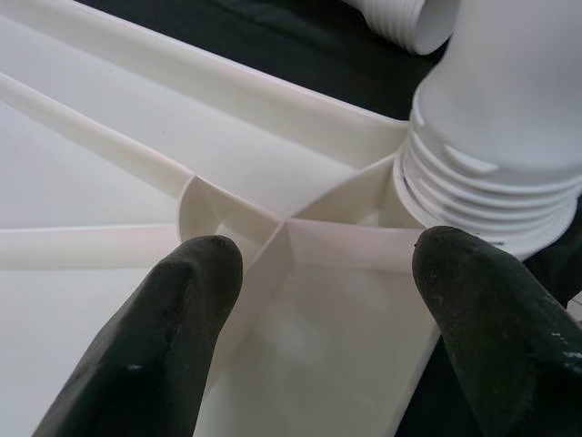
Give an estimate of the distance between the surface at column 152, row 282 and the surface at column 280, row 150. They're about 14 cm apart.
Which is at a greater distance from the camera, the surface at column 461, row 156 or the surface at column 473, row 277? The surface at column 461, row 156, it's more distant.
Find the depth of the surface at column 294, row 296. Estimated at 15 cm.
Estimate how far from the lens the surface at column 152, row 282 is. 7 cm, roughly.
How far are the surface at column 472, row 365 and the surface at column 294, row 296 from each other? approx 9 cm
